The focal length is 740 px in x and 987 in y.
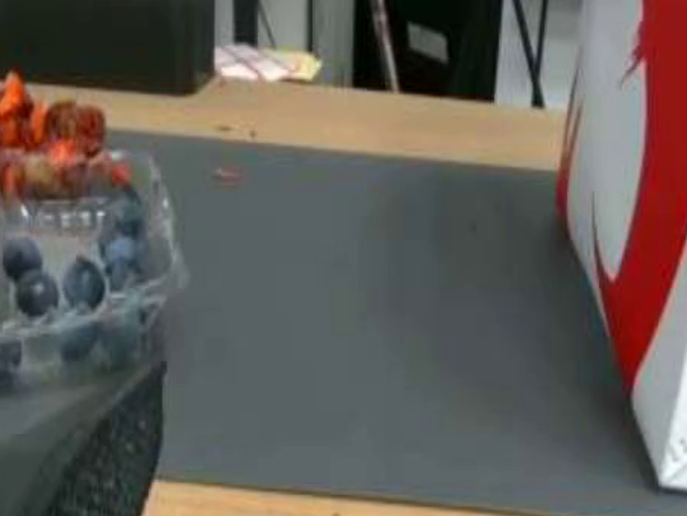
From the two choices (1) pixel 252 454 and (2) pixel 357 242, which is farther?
(2) pixel 357 242

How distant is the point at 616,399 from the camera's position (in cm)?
33.9

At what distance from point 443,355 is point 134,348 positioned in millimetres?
149

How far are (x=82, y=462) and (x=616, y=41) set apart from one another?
314 mm

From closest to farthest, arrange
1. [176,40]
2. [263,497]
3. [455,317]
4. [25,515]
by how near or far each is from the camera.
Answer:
[25,515], [263,497], [455,317], [176,40]

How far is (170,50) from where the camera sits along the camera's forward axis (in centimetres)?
79.7

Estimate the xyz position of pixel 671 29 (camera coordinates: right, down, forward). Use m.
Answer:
(0.130, -0.068, 0.289)

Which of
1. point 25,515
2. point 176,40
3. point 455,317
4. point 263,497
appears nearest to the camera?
point 25,515

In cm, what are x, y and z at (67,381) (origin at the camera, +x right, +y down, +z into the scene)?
(-12.0, 4.2, 33.4)

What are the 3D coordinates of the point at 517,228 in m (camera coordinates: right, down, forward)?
(0.127, -0.016, 0.527)

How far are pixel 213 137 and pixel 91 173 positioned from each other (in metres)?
0.164

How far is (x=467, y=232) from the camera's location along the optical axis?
516mm

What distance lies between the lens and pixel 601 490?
0.934 ft

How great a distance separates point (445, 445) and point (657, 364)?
9.1cm

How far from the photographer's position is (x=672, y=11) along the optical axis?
287 millimetres

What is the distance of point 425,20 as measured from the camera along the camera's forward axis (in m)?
2.677

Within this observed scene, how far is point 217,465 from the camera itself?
0.291m

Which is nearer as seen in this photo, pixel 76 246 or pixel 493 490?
pixel 493 490

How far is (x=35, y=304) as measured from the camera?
0.377m

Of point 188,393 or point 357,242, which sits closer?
point 188,393

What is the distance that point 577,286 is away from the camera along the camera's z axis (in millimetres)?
450

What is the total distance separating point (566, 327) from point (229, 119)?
0.423 metres

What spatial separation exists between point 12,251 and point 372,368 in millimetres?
196
